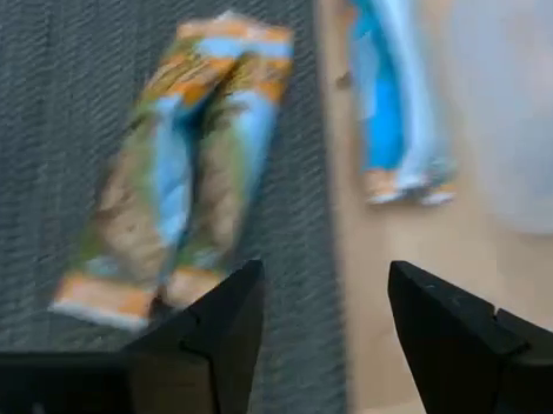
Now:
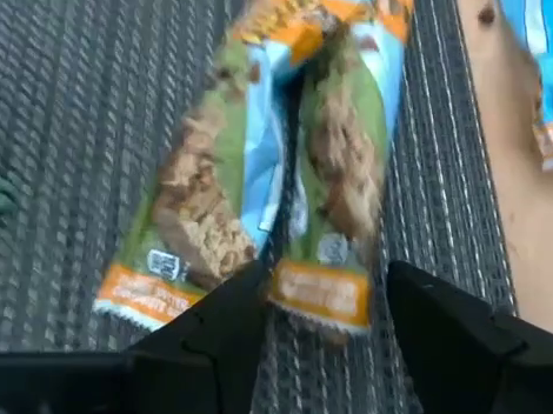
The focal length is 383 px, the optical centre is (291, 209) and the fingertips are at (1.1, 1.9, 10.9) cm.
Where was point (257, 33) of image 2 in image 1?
[162, 85]
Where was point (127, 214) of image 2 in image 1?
[59, 225]
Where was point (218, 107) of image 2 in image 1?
[135, 147]
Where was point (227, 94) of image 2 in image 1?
[141, 136]
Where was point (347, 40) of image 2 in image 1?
[228, 99]
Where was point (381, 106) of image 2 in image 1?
[249, 155]
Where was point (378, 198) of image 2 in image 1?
[240, 221]
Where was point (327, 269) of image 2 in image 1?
[202, 272]
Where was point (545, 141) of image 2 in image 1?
[368, 182]
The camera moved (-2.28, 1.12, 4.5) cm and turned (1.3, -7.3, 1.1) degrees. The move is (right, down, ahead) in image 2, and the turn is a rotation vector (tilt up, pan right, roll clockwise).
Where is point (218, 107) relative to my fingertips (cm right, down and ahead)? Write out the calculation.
Same point in image 1: (135, 147)
Lens distortion: small
With the camera's turn undone = (135, 147) rotated by (-1.3, 7.3, -1.1) degrees = (189, 161)
Parallax in y = 161 - 107 = 54 px
Pixels from centre = 161 - 209 = -48 px
Depth = (focal length * move down - pixels from centre * move ahead) / parallax = (383 * 1.12 - (-48) * 4.5) / 54 = (428.96 - (-216)) / 54 = 644.96 / 54 = 11.9 cm
Right of the camera = (x - centre x) * depth / focal length = (218 - 291) * 11.9 / 383 = -2.3 cm
Down from the camera = (y - centre y) * depth / focal length = (107 - 209) * 11.9 / 383 = -3.2 cm
From the fingertips = (right, down, depth) - fingertips = (-2.3, -3.2, 11.9) - (1.1, 1.9, 10.9) = (-3.4, -5.1, 1.0) cm
If I closed now, would that point be between the fingertips? no
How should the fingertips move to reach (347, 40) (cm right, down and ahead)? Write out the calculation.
Same point in image 1: (228, 99)
Lens distortion: small
With the camera's turn undone = (228, 99) rotated by (-1.3, 7.3, -1.1) degrees = (276, 110)
Parallax in x = 276 - 347 = -71 px
Pixels from centre = 276 - 291 = -15 px
Depth = (focal length * move right - pixels from centre * move ahead) / parallax = (383 * (-2.28) - (-15) * 4.5) / (-71) = (-873.24 - (-67.5)) / (-71) = -805.74 / (-71) = 11.3 cm
Right of the camera = (x - centre x) * depth / focal length = (347 - 291) * 11.3 / 383 = 1.7 cm
Down from the camera = (y - centre y) * depth / focal length = (40 - 209) * 11.3 / 383 = -5.0 cm
From the fingertips = (right, down, depth) - fingertips = (1.7, -5.0, 11.3) - (1.1, 1.9, 10.9) = (0.6, -6.9, 0.4) cm
If I closed now, would that point be between the fingertips? no
